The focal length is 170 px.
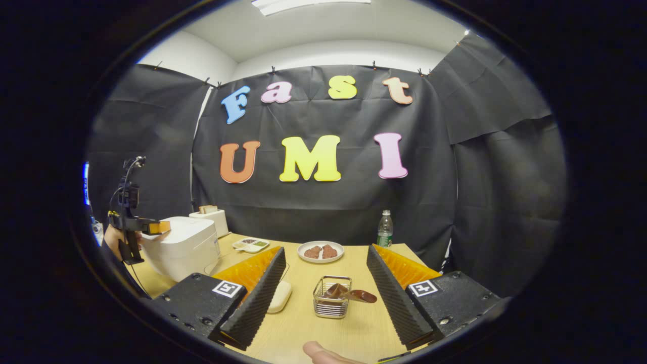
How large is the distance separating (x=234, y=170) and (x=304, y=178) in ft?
1.529

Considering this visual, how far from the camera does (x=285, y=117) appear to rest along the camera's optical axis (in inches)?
37.81

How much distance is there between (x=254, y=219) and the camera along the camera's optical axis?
36.52 inches

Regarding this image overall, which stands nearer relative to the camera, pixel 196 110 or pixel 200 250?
pixel 200 250

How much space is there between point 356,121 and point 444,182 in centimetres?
68.8

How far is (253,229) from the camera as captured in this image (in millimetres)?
926

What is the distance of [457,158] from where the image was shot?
72.3 centimetres

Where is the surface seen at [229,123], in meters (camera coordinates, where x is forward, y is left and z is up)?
(0.941, 0.676, 0.502)

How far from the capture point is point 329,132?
0.935 meters

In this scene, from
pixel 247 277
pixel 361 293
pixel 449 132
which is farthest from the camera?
pixel 449 132

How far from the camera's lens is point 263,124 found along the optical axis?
3.107 feet

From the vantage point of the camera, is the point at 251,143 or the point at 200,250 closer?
the point at 200,250

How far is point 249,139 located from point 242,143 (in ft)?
0.186

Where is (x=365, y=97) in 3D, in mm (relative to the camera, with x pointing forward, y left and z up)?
(900, -275, 654)

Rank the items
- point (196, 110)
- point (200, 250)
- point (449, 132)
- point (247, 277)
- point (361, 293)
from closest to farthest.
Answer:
point (247, 277), point (361, 293), point (200, 250), point (449, 132), point (196, 110)

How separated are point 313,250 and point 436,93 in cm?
141.3

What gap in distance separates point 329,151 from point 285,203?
0.430 m

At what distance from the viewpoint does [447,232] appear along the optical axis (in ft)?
2.535

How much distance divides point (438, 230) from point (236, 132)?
1501mm

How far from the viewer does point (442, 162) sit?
790 mm

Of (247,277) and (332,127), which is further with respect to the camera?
(332,127)

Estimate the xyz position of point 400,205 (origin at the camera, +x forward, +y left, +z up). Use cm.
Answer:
(84.4, -43.5, -13.4)

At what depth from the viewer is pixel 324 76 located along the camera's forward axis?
0.938 metres
